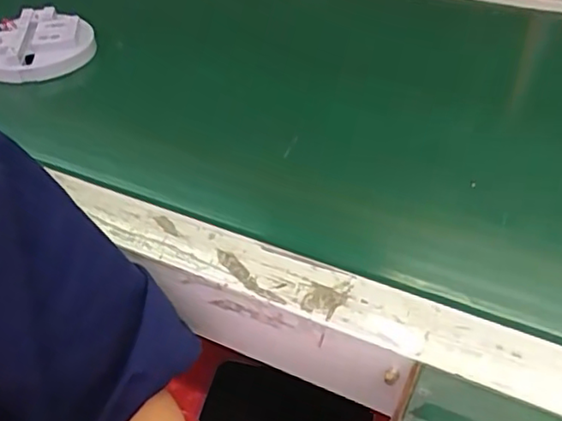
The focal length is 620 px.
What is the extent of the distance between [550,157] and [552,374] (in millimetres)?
255

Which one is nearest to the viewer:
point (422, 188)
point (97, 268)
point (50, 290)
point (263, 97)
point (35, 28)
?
point (50, 290)

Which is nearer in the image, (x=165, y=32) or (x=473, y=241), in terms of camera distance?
(x=473, y=241)

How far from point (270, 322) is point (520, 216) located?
1.099 feet

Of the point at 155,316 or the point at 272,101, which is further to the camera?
the point at 272,101

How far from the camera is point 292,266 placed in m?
0.347

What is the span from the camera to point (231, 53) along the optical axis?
819 millimetres

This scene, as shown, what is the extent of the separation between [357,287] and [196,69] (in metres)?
0.572

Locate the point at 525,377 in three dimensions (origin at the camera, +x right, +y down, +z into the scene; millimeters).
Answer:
(114, 78, 292)

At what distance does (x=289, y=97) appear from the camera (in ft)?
2.568

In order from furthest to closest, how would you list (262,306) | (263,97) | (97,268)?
(263,97) → (262,306) → (97,268)

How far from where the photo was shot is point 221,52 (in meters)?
0.819

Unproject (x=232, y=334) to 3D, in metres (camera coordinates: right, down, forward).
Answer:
(-0.029, 0.073, 0.366)

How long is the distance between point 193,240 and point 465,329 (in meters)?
0.159

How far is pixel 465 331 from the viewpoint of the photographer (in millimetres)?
314

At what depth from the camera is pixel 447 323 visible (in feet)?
1.048

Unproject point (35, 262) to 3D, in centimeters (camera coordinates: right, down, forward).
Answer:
(-10.4, 2.2, 26.0)

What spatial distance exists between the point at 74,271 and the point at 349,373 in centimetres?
15.4

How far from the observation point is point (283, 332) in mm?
339

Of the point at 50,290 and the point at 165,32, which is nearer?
the point at 50,290

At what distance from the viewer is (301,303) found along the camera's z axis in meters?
0.330

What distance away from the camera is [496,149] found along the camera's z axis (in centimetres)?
52.1

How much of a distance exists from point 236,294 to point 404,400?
0.104 meters
